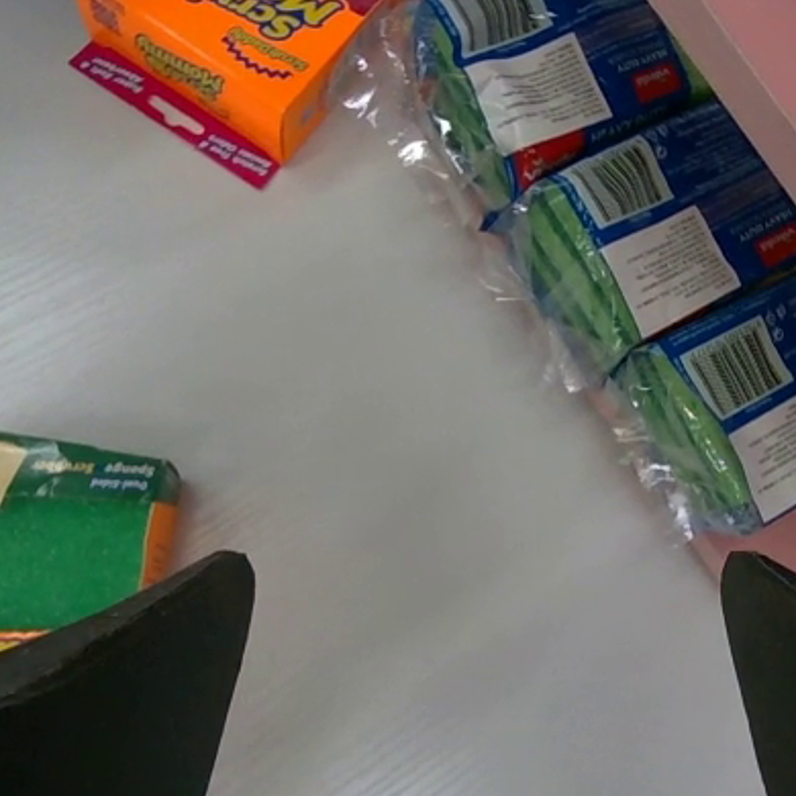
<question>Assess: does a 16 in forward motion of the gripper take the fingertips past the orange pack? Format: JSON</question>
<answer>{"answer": true}</answer>
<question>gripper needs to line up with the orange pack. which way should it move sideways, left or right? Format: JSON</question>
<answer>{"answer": "left"}</answer>
